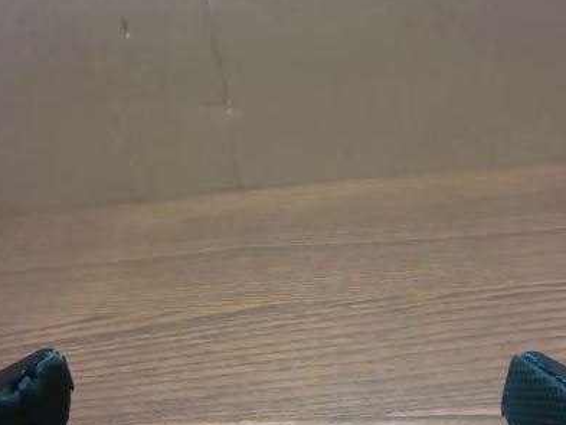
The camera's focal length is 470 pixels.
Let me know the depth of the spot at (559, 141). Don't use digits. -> Fifty-nine centimetres.
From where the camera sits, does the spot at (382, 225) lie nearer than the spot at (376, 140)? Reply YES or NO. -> YES.
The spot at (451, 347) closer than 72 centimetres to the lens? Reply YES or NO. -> YES.
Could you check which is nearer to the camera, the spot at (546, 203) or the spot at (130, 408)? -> The spot at (130, 408).
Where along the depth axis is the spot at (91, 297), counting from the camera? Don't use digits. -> Forty-six centimetres.
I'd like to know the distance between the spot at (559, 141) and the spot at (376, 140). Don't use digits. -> Twenty-three centimetres.
